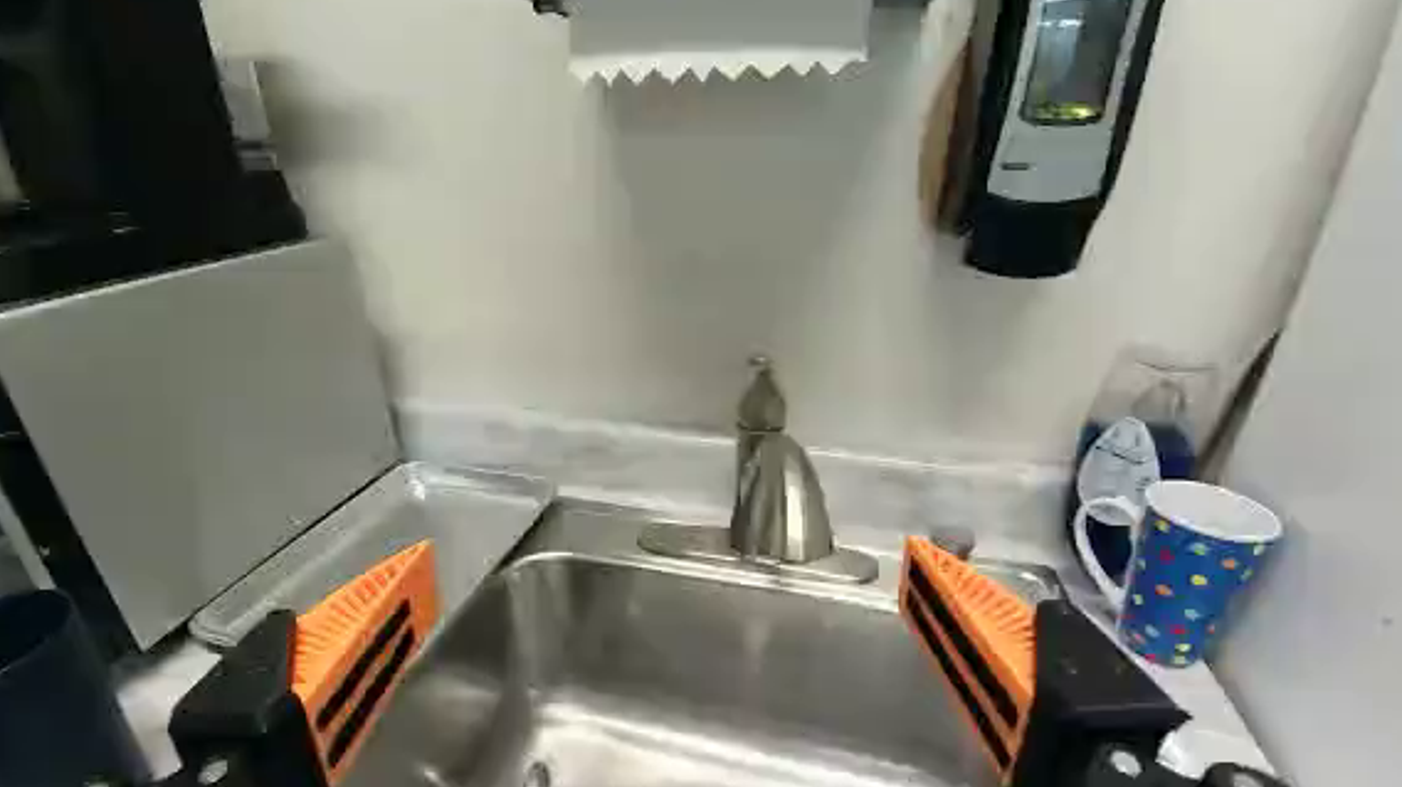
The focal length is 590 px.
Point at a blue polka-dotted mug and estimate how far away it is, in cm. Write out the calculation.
Location: (1208, 573)
Edge pixels: (1121, 612), (1206, 485)
Apparent span = √((1206 - 1121)² + (612 - 485)²) = 153 px
True span ≈ 12.9 cm
Depth = focal length × true span / apparent span = 590 × 12.9 / 153 = 49.7 cm
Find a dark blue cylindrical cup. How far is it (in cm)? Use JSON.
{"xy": [33, 716], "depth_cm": 32.4}
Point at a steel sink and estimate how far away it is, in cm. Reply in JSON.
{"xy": [620, 657], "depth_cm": 67.7}
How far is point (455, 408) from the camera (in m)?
0.785
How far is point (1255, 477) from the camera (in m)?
0.484
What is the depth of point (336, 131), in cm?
67.7
